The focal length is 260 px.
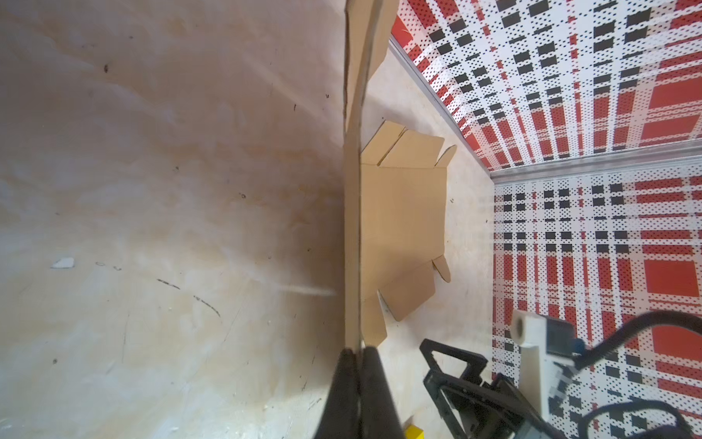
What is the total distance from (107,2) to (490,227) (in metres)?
0.788

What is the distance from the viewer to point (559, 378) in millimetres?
252

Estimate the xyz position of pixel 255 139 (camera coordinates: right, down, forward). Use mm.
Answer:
(-78, -61, 216)

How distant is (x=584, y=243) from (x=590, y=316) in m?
0.166

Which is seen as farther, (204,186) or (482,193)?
(482,193)

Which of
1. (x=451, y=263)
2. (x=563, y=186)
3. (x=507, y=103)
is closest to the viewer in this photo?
(x=451, y=263)

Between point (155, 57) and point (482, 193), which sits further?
point (482, 193)

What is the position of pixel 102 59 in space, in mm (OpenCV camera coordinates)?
(-141, -85, 151)

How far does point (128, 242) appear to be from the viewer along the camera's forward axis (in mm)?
157

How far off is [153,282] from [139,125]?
91mm

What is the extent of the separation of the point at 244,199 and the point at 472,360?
0.998 feet

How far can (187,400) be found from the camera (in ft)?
0.577

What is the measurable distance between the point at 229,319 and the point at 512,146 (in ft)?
2.454

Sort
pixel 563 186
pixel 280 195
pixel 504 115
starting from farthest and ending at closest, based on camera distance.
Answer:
pixel 563 186
pixel 504 115
pixel 280 195

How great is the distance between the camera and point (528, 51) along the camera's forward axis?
0.418 m

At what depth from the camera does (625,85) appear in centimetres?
44.3

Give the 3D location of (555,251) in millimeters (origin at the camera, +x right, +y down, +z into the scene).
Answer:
(552, 81, 686)

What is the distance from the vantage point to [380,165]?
341 mm

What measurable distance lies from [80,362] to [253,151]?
0.509ft

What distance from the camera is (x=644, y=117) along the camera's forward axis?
501mm

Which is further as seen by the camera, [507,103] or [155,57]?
[507,103]

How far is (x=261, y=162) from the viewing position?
8.67 inches

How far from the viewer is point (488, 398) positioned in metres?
0.226
